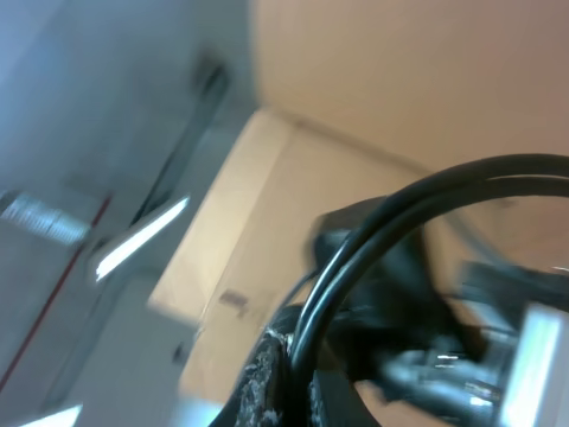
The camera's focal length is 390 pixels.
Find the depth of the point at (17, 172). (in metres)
About 3.186 metres
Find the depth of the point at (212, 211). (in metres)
About 1.168 metres
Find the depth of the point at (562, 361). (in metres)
About 0.113 metres
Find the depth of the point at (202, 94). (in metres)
About 4.454 metres
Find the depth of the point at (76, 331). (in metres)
About 3.683 metres
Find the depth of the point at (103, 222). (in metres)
About 4.050 metres
